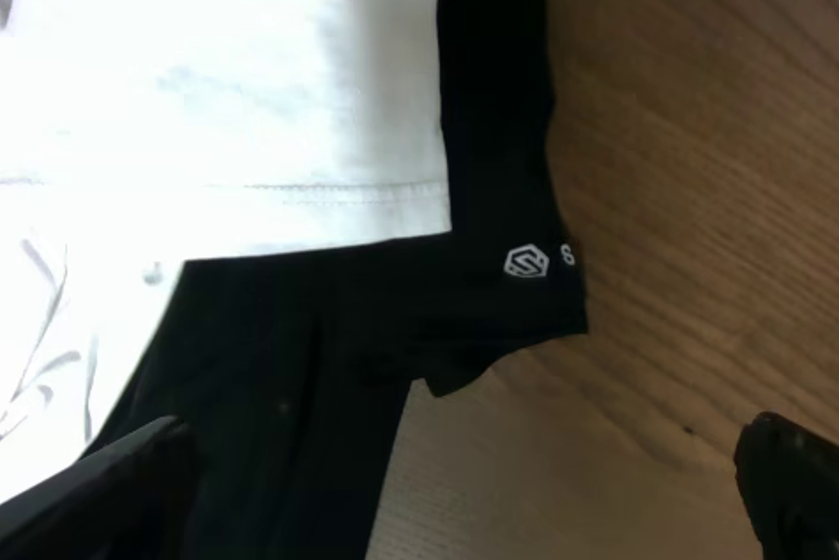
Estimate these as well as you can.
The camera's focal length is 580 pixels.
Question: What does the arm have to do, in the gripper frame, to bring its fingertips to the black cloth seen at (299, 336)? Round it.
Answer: left 7 cm, then down 6 cm, then forward 11 cm

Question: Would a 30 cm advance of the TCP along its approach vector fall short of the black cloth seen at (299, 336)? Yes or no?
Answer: no

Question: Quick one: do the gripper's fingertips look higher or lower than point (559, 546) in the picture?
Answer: higher

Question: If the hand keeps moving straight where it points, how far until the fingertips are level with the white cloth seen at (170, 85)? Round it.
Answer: around 14 cm

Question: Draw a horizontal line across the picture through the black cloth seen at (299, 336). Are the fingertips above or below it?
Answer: below

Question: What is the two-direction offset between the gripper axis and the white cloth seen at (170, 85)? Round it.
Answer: left 11 cm, then up 3 cm

